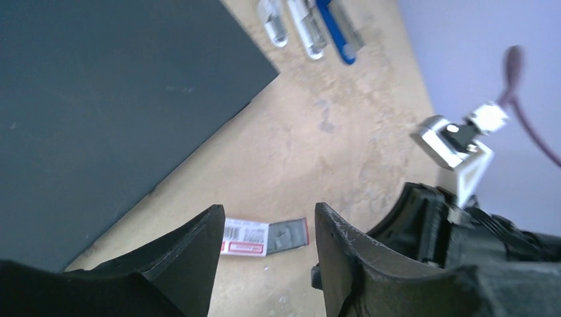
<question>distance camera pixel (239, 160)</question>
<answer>34.8 cm</answer>
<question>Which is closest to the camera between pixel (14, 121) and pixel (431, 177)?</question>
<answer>Pixel (14, 121)</answer>
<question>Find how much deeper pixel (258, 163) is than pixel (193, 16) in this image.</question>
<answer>6.0 cm</answer>
